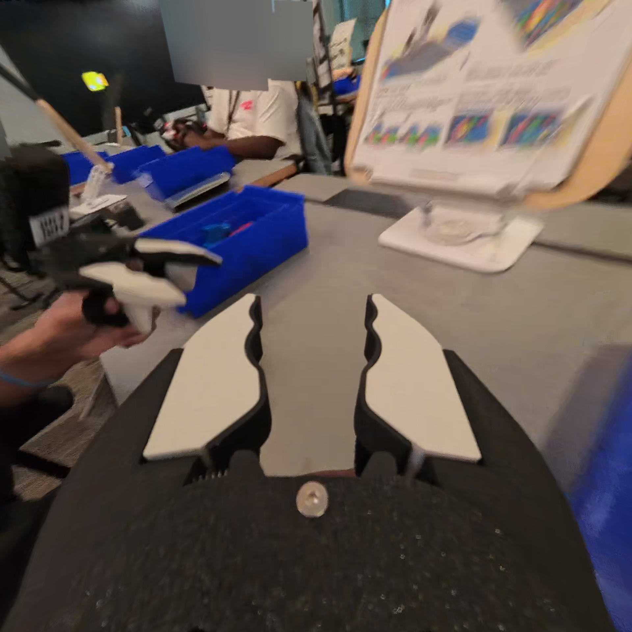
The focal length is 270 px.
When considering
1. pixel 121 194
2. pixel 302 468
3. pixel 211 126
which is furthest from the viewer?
pixel 211 126

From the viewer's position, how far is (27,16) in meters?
2.302

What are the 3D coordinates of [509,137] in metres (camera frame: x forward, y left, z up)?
(0.295, -0.214, 0.199)

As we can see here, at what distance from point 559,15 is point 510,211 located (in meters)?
0.291

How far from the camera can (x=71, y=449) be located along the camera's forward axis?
116.6 centimetres

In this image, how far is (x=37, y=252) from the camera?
0.793 ft

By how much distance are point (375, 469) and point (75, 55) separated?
4.253 meters

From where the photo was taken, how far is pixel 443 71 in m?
0.331

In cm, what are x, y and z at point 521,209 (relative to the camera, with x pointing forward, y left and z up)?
(49.7, -38.5, 20.0)

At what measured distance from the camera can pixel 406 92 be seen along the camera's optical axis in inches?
14.46

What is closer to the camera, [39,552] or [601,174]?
[39,552]

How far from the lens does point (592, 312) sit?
12.10 inches

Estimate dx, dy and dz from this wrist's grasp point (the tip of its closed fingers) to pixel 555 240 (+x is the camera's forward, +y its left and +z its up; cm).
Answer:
(26.9, -37.4, 10.7)

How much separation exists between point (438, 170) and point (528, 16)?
0.150 m

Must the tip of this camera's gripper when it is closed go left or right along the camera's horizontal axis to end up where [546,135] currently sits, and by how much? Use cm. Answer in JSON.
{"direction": "right", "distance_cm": 23.9}

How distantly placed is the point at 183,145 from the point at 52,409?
1.178 meters

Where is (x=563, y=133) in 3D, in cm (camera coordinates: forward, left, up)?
(26.6, -24.8, 18.2)

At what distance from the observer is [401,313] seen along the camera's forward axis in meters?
0.109

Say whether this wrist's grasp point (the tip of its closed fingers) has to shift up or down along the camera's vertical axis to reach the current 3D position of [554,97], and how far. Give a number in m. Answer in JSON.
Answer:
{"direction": "up", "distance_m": 0.210}

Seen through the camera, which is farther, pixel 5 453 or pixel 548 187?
pixel 5 453

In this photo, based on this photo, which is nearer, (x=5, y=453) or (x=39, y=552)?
(x=39, y=552)

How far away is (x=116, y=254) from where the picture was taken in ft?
0.879

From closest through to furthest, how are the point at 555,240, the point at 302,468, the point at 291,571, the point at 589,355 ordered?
the point at 291,571, the point at 302,468, the point at 589,355, the point at 555,240

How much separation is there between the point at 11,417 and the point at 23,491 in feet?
3.926

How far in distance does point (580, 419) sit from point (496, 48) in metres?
0.392

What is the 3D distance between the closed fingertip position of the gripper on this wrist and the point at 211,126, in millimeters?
1667

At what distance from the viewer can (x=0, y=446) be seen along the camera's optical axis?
32.0 centimetres
